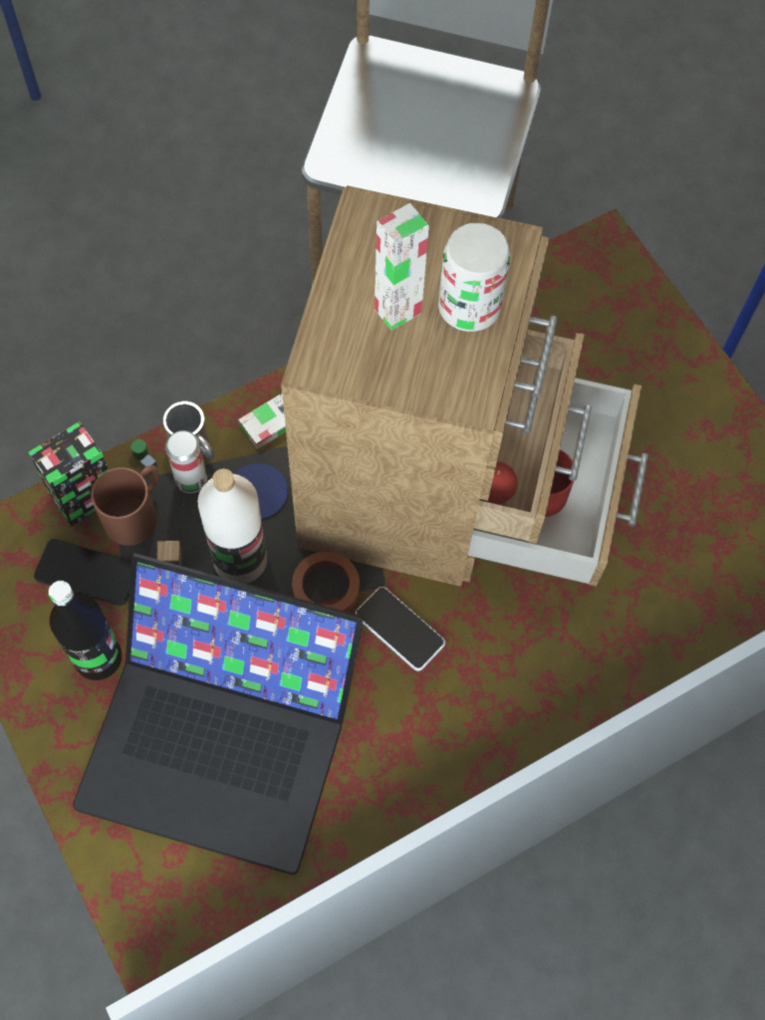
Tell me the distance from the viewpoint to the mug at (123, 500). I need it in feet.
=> 7.3 ft
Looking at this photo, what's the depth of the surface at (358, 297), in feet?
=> 5.7 ft
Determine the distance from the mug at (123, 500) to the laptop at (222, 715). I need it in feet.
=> 1.3 ft
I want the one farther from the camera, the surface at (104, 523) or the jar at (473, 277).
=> The surface at (104, 523)
